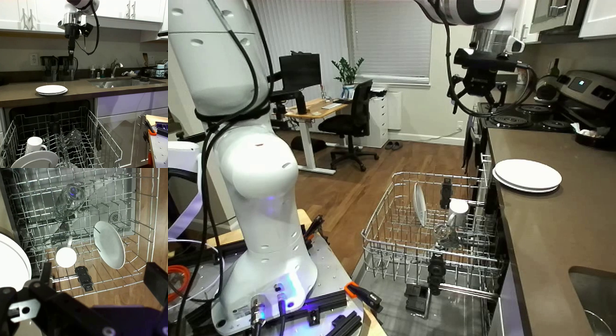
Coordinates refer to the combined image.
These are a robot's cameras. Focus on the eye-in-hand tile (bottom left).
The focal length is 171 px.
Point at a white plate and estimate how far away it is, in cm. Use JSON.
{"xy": [109, 244], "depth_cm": 66.4}
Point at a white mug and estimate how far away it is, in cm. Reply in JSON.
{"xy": [66, 257], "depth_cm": 65.8}
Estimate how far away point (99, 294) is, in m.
1.697
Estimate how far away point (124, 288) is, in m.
1.693
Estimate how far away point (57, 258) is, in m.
0.655
